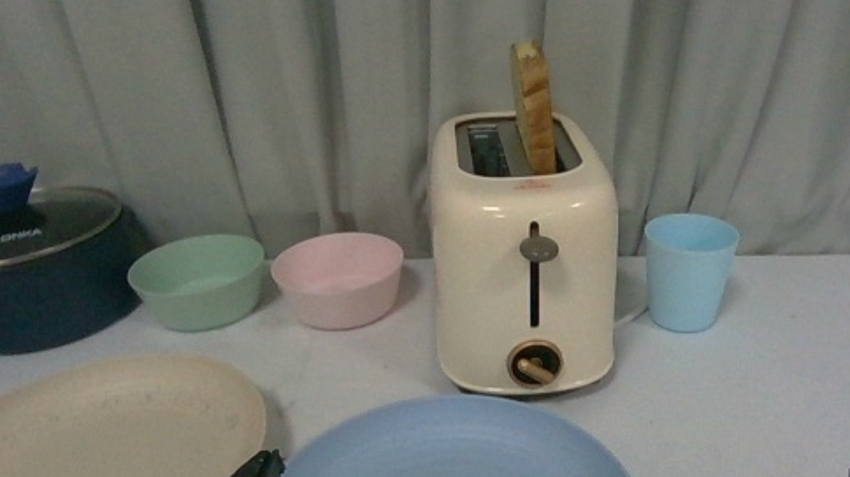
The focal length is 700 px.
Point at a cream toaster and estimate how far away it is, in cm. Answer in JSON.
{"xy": [525, 241], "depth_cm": 44.5}
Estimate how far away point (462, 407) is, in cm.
48.0
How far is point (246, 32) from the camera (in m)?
0.588
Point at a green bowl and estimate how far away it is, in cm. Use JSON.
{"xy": [194, 270], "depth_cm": 66.7}
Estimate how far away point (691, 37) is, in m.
0.568
